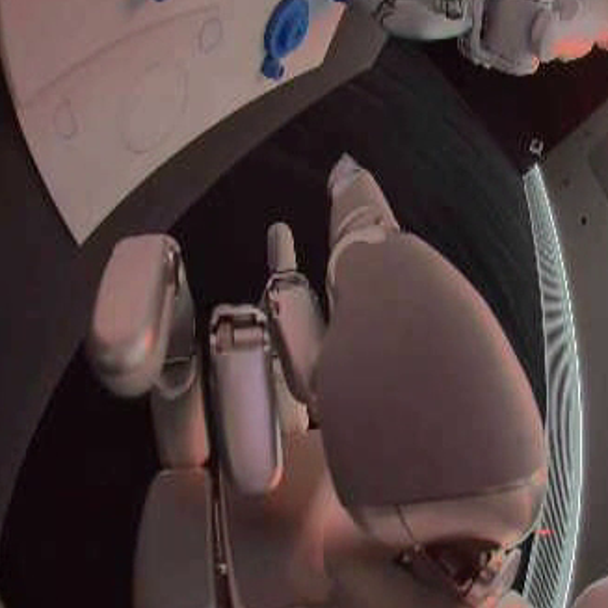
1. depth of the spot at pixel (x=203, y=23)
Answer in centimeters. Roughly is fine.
13
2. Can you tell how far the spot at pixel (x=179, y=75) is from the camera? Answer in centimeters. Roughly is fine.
15
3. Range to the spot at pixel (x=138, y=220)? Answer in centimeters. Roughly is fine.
22
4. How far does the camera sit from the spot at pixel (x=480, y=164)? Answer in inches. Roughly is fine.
58
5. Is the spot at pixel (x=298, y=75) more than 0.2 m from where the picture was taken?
Yes
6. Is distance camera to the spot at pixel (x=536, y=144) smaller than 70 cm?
No
